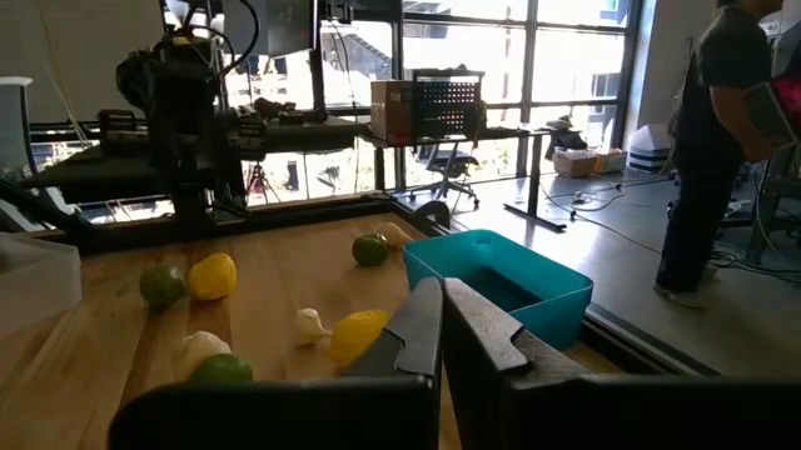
(1) If the gripper fingers can only open to 2.1 centimetres, is the yellow lemon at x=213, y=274 narrow enough to fit between them? Reply YES or NO.
Solution: NO
(2) Find the blue bin at x=457, y=254 in the image. Is the yellow lemon to the right or left of it?
Solution: Left
